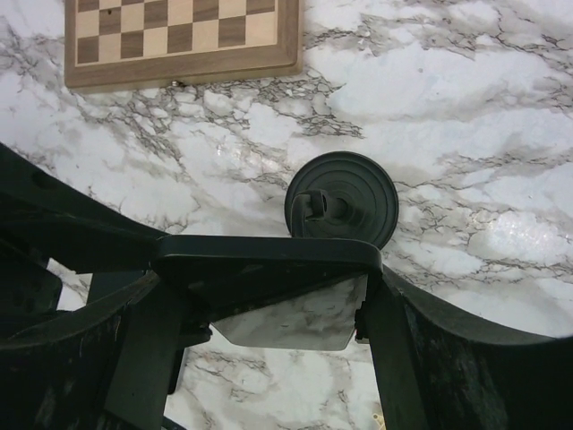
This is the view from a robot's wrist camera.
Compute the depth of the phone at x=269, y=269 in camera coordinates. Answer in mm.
104 millimetres
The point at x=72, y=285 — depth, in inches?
17.7 inches
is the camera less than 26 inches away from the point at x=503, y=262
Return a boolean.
true
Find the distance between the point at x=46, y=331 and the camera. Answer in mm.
74 millimetres
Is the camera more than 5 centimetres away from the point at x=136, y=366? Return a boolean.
true
